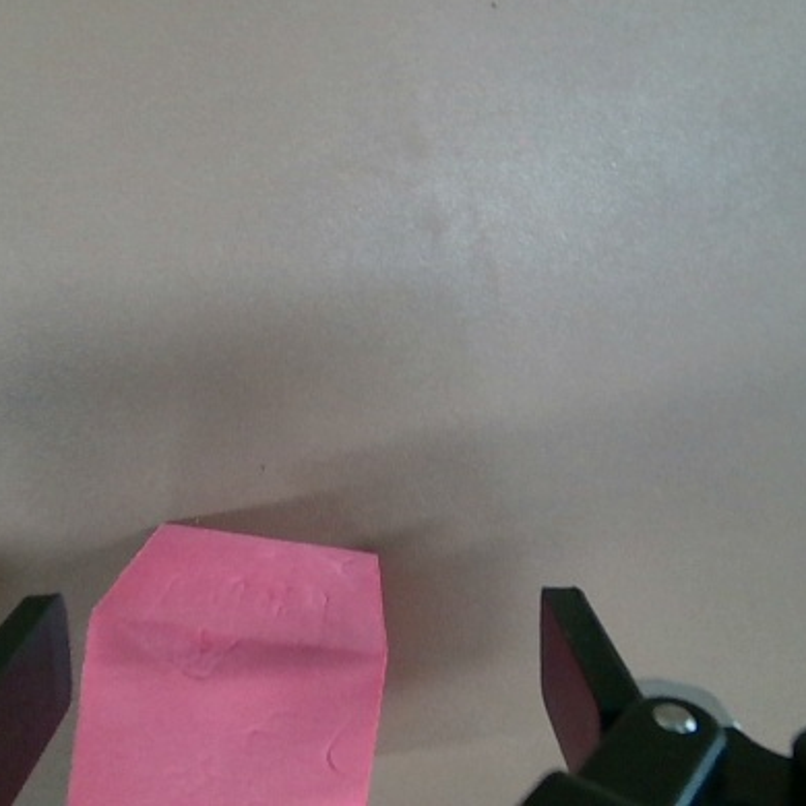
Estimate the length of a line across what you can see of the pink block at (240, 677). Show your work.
Real size ≈ 5.9 cm
Endpoints: (86, 661), (382, 693)
Apparent size = √((382 − 86)² + (693 − 661)²) = 298 px
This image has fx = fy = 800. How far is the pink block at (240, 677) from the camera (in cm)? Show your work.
Distance from the camera = focal length × real size / apparent size = 800 × 5.9 / 298 = 15.8 cm
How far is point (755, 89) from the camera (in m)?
0.213
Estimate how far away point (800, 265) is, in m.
0.215
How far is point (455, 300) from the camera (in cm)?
21.4
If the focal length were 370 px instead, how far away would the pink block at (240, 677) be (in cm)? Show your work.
Distance from the camera = focal length × real size / apparent size = 370 × 5.9 / 298 = 7.3 cm
